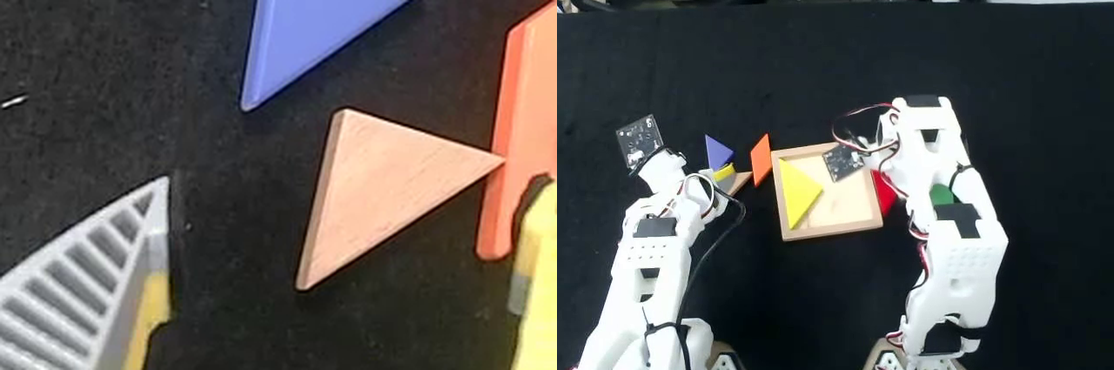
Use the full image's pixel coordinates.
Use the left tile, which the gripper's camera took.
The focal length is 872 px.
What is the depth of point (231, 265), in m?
0.163
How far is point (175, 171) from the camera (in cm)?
16.3
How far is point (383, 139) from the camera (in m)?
0.171
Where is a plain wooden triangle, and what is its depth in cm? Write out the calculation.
Position in the image: (389, 198)
Opposite edges: (332, 117), (403, 227)
Size in pixels = √((403 − 332)² + (227 − 117)²) = 131 px
Physical size ≈ 2.5 cm
Depth = focal length × physical size ÷ size in pixels = 872 × 2.5 ÷ 131 = 16.6 cm
